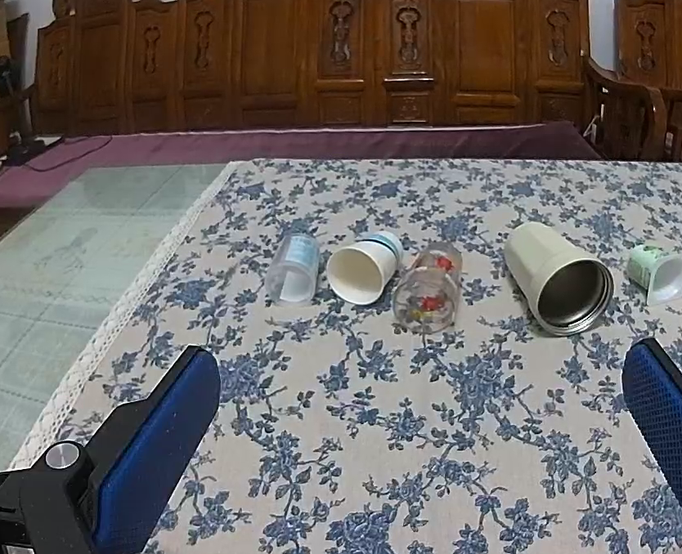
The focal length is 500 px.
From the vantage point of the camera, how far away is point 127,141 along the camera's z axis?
5.223ft

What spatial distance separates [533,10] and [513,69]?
21.5 cm

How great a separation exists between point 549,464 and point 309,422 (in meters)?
0.208

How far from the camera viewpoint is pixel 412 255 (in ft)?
2.149

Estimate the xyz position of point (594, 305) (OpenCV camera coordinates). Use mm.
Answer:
(271, 37, 493)

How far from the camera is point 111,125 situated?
172.0cm

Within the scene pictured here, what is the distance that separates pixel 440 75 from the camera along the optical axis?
1484mm

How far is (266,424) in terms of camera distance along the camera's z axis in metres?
0.434

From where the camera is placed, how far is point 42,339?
0.554 m

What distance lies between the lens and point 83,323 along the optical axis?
0.579 m

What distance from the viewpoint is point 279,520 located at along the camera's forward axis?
1.162 feet

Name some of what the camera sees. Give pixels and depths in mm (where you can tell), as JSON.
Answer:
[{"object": "floral tablecloth", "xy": [424, 426], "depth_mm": 421}, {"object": "cream steel-lined tumbler", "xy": [558, 277], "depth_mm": 498}, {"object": "carved wooden sofa", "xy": [341, 58], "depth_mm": 1517}, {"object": "clear plastic cup", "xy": [294, 268]}, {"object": "small green-white cup", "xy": [657, 270], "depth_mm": 499}, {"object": "white paper cup", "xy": [361, 268], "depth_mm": 563}]

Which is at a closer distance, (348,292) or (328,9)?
(348,292)

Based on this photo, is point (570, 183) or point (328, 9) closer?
point (570, 183)

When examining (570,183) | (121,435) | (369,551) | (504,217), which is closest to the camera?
(121,435)

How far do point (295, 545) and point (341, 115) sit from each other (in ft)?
4.696

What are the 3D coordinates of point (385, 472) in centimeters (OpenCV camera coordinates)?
(3.1, 15.9, 38.5)

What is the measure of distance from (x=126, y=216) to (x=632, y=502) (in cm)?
84.2
